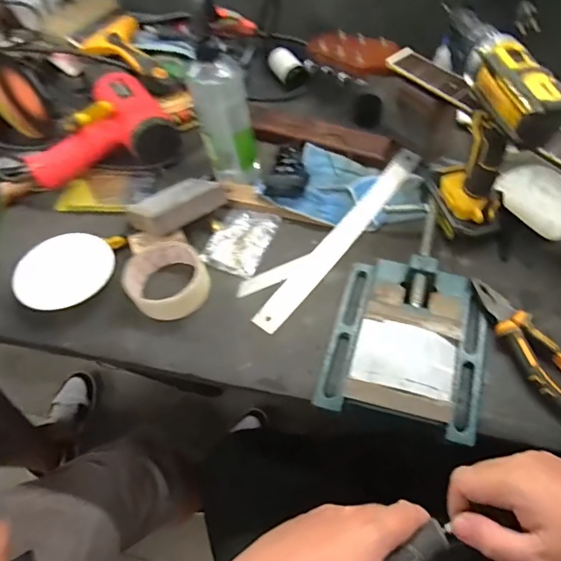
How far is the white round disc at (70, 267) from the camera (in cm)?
51.8
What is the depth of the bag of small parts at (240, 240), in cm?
57.5
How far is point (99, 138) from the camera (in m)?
0.600
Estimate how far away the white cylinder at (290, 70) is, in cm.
74.6
